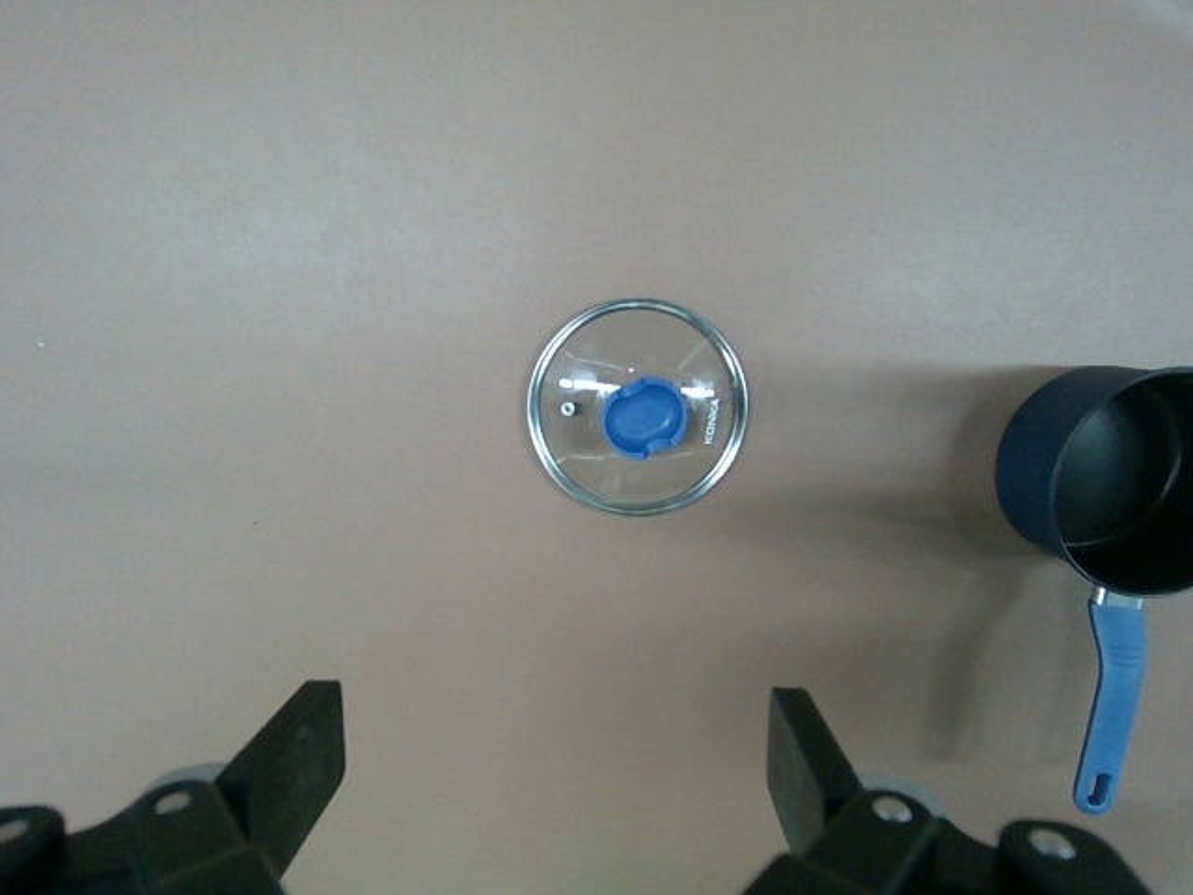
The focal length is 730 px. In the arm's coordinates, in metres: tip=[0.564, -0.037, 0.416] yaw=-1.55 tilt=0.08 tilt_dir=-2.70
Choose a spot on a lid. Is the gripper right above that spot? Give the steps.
Lid: at (636, 401)
Where the gripper would land: (573, 451)
Offset right in the image ≈ 0.047 m
Offset up in the image ≈ 0.043 m
Image right, in the arm's axes = (cos(yaw), sin(yaw)) = (cos(-1.55), sin(-1.55)) = (0.021, -1.000)
Image up, in the arm's axes = (-sin(yaw), cos(yaw)) = (1.000, 0.021)
Move = offset right × image right + offset up × image up = 0.047 × (0.021, -1.000) + 0.043 × (1.000, 0.021) = (0.044, -0.046) m
Goal = tip + move = (0.564, -0.037) + (0.044, -0.046) = (0.608, -0.083) m
Length of the move = √(0.044² + (-0.046)²) = 0.064 m
Lined up (within 0.02 m)? 0.064 ≥ 0.02, so no
